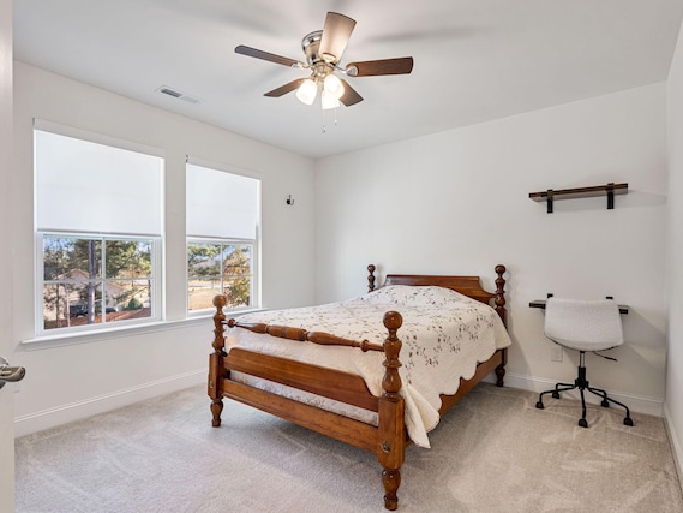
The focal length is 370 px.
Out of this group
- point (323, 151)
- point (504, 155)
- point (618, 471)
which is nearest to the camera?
point (618, 471)

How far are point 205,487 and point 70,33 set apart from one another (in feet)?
8.87

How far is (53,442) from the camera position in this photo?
7.73ft

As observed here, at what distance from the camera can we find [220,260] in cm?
384

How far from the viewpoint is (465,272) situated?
12.4 feet

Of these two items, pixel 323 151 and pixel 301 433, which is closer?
pixel 301 433

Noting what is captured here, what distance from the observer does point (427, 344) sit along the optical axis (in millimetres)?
2268

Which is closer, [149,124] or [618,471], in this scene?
[618,471]

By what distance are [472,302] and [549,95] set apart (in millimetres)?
1845

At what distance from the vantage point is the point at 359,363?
1.96 m

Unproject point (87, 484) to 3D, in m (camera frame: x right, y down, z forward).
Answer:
(-1.35, 1.21, 1.93)

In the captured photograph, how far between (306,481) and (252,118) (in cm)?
301

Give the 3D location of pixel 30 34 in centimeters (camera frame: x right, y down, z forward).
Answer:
(-186, -133, 216)

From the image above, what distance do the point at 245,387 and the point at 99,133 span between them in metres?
2.25

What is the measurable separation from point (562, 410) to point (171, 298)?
11.2 feet

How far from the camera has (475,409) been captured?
119 inches

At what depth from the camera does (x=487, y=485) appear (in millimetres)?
1991

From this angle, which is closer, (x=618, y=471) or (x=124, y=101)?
(x=618, y=471)

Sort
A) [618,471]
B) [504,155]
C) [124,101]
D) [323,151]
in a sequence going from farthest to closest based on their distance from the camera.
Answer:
[323,151]
[504,155]
[124,101]
[618,471]

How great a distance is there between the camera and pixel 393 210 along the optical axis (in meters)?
4.26

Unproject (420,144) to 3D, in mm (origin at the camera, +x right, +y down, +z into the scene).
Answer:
(852, -1206, 4053)

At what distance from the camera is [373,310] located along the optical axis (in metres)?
3.17

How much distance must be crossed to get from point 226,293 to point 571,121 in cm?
362
